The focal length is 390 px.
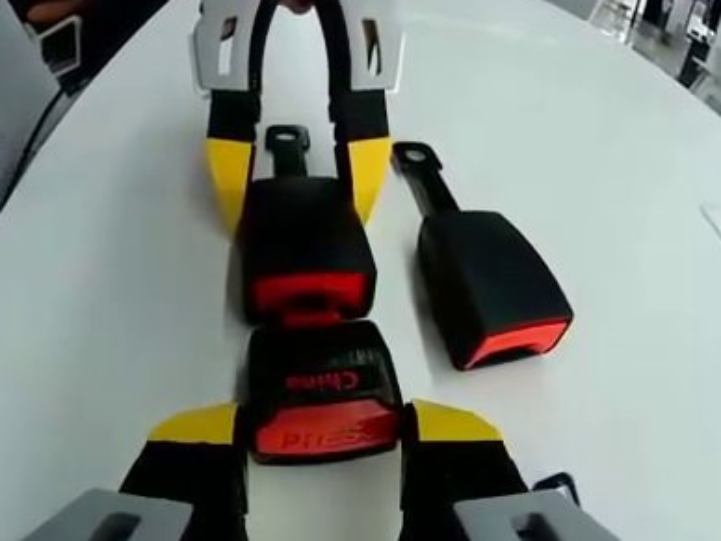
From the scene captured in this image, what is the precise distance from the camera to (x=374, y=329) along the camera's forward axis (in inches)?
5.57

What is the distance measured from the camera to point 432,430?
0.319ft

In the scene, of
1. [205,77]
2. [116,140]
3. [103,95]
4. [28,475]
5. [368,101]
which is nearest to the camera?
[28,475]

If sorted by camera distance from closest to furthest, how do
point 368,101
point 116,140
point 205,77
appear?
1. point 205,77
2. point 368,101
3. point 116,140

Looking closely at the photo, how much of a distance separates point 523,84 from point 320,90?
0.250m

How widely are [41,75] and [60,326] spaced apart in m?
0.258

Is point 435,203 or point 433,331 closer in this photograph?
point 433,331

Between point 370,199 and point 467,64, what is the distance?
331 millimetres

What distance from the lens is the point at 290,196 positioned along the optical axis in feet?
0.566

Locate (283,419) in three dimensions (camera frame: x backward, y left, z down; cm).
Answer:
(-11.4, 2.3, 4.6)

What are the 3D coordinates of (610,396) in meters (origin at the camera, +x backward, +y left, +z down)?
(-0.160, -0.125, 0.063)

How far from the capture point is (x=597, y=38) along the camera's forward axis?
2.418 feet

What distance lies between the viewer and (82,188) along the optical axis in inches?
7.84

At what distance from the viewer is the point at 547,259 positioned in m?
0.214

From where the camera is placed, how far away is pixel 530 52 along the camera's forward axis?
498mm

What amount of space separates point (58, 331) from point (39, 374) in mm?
23

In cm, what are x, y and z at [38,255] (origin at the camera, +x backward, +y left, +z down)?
(-16.1, 17.2, -0.5)

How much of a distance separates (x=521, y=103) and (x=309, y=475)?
0.388 m

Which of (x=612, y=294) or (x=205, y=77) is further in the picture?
(x=612, y=294)

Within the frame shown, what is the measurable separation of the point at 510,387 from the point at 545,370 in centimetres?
2.2

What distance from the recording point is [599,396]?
0.159m

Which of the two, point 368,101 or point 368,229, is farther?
point 368,229

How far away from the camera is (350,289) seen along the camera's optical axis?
151mm
